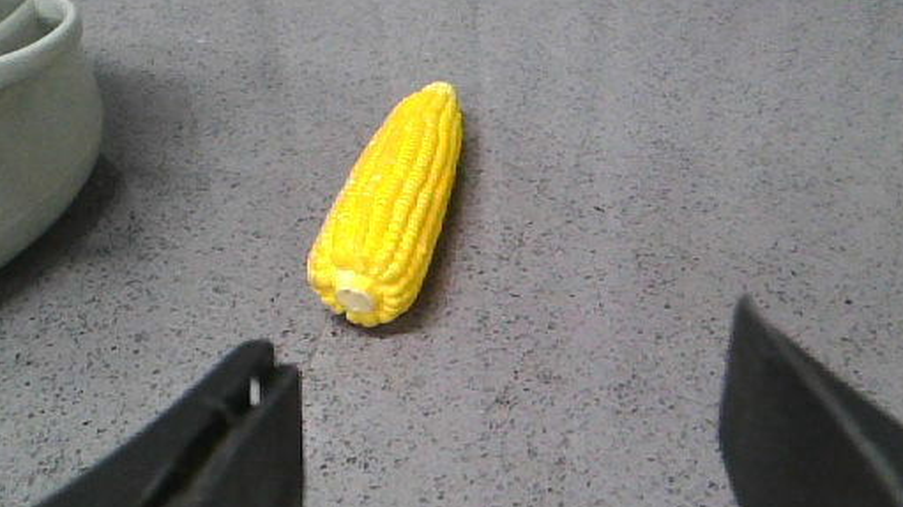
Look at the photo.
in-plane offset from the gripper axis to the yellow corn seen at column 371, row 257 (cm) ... left 5.4 and down 9.7
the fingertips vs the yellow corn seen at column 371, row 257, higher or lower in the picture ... lower
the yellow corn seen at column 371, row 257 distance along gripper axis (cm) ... 23.0
